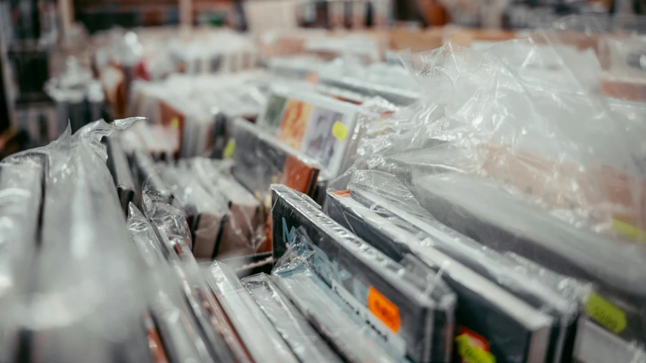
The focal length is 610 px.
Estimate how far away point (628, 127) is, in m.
0.303
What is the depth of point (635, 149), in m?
0.295
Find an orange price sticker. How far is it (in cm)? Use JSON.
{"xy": [384, 309], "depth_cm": 27.8}
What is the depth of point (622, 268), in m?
0.272
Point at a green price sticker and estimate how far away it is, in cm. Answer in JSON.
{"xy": [606, 314], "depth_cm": 27.9}
